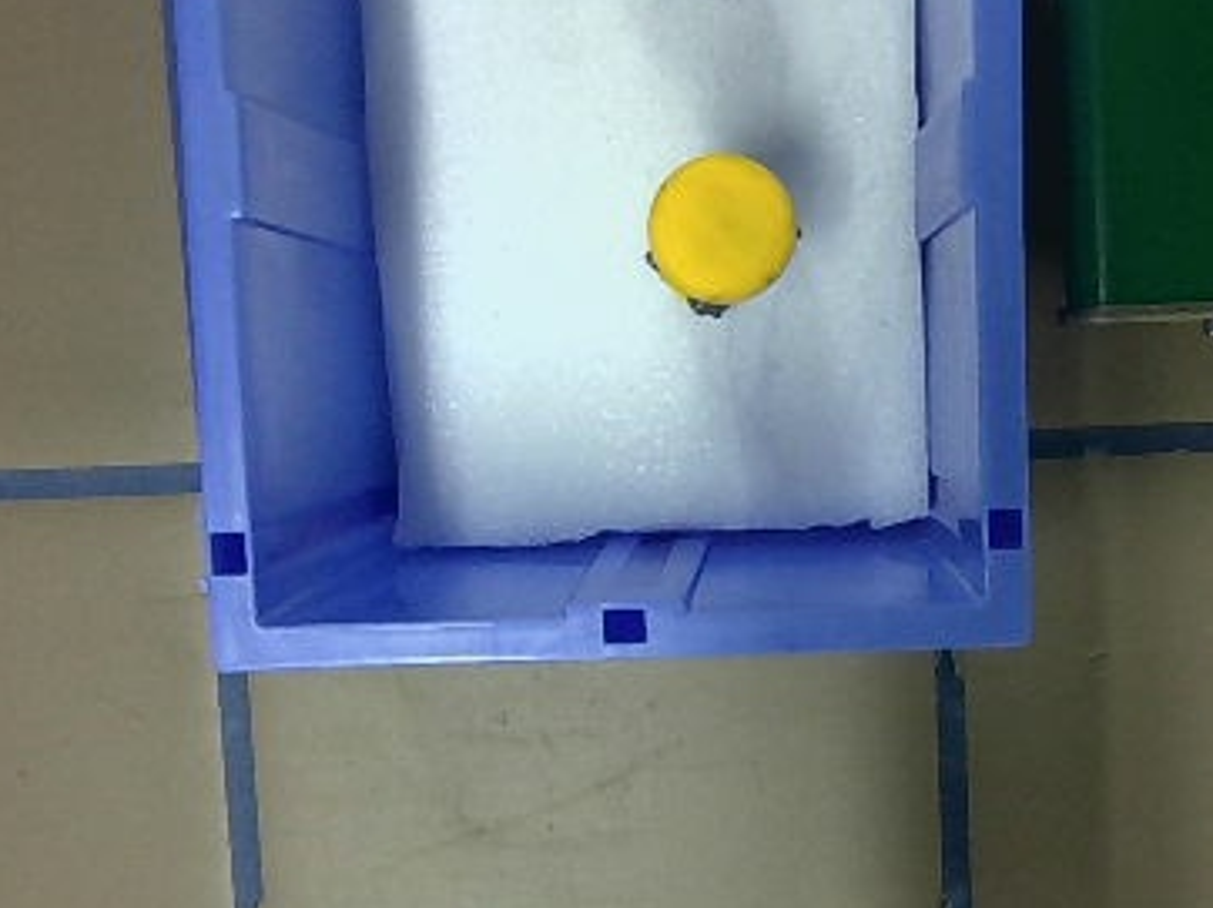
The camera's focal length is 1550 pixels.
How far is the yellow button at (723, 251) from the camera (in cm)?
40.0
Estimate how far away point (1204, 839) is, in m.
0.529
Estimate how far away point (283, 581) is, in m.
0.388
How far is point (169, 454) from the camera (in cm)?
49.8
